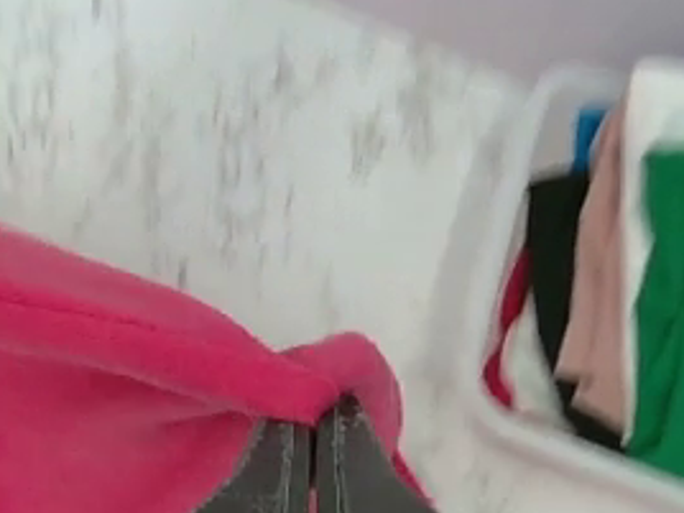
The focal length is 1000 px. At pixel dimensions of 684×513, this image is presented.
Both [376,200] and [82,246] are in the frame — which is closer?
[82,246]

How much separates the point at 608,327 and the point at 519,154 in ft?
0.39

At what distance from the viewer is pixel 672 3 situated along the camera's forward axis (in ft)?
2.19

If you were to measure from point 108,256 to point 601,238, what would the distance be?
309 mm

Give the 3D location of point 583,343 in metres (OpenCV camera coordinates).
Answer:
(0.139, 0.050, 0.575)

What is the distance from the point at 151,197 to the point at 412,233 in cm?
17.9

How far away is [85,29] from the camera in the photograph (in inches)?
28.78

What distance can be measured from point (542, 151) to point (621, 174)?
0.200 ft

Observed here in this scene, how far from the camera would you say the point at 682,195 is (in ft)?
1.81

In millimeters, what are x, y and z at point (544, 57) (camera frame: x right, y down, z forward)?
(151, -148, 746)

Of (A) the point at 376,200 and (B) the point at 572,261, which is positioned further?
(A) the point at 376,200

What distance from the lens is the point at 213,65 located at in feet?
2.41

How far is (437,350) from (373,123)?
0.18 metres

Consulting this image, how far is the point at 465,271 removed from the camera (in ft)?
2.25

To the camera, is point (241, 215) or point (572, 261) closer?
point (572, 261)

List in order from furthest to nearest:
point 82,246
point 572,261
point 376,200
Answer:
point 376,200, point 82,246, point 572,261

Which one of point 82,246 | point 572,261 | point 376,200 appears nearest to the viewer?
point 572,261

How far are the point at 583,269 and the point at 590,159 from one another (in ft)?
0.24

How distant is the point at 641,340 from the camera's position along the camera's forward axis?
1.778 feet

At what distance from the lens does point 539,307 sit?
60.3cm

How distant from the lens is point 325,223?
68.6cm

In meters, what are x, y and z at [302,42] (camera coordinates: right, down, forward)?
(-0.030, -0.162, 0.758)

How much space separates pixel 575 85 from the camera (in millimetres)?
647
